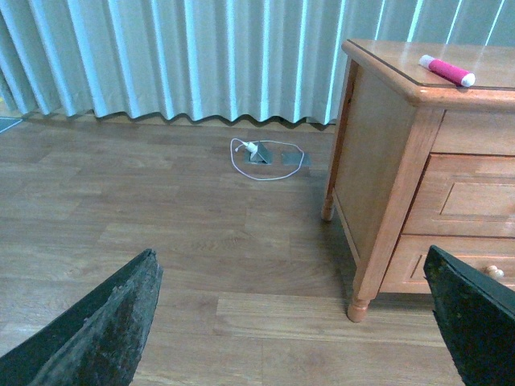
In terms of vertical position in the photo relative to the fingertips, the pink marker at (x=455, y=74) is further up.
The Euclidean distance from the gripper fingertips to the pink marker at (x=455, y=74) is 41.9 cm.
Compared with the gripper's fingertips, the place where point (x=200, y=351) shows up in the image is lower.
